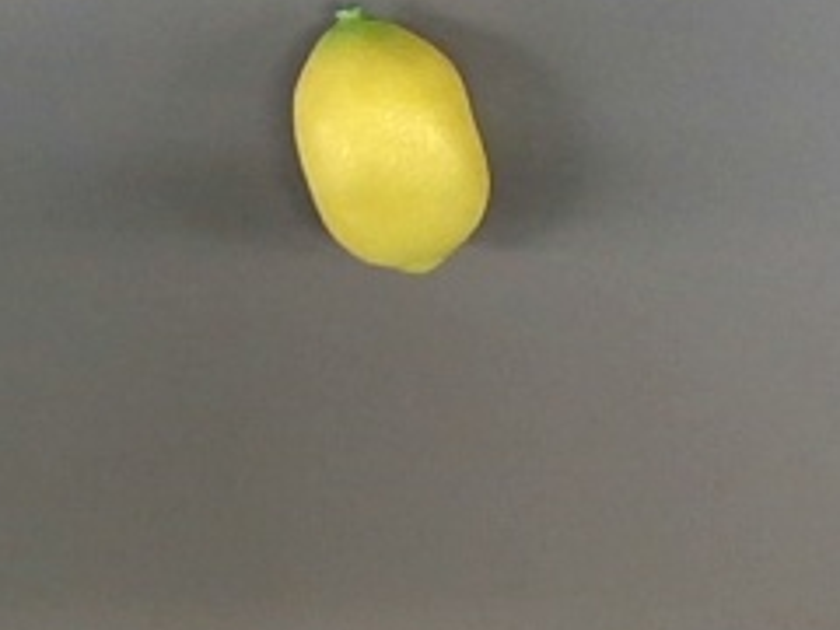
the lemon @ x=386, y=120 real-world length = 4 inches
